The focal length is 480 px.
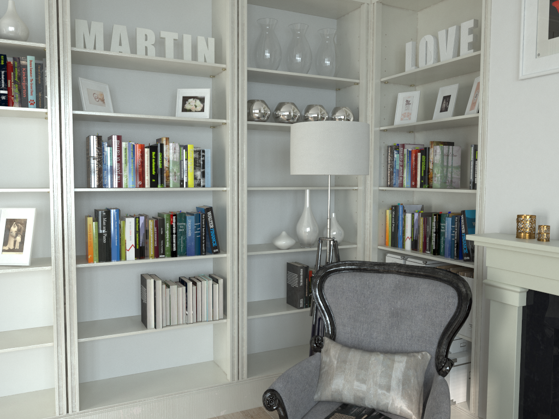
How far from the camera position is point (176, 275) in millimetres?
3176

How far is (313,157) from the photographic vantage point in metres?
2.45

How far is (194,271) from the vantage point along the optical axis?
3.23 meters

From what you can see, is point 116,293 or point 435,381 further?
point 116,293

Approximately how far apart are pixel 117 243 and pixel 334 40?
2156mm

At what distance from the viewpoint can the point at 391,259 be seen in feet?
10.8

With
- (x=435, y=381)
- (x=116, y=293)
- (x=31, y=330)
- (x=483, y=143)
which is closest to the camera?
(x=435, y=381)

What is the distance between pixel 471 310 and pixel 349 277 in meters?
0.75

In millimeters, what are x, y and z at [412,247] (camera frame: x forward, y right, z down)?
(3146, 867, 247)

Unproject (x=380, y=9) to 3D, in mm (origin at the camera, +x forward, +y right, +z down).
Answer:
(3250, 680, -1343)

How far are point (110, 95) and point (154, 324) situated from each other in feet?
4.59

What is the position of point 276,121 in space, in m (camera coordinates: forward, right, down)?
(3.15, -0.02, -0.57)

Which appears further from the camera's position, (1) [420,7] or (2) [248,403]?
(1) [420,7]

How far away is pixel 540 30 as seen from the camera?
85.7 inches

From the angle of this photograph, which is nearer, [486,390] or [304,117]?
[486,390]

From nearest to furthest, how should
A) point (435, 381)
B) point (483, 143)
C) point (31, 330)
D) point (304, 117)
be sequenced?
1. point (435, 381)
2. point (483, 143)
3. point (31, 330)
4. point (304, 117)

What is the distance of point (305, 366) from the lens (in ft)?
7.34

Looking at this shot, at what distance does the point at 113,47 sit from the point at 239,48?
2.34 feet

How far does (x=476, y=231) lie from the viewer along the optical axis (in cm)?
254

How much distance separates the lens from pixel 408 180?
319cm

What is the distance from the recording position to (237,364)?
299 cm

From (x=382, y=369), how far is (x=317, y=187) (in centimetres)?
140

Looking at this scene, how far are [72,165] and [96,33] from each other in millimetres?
767
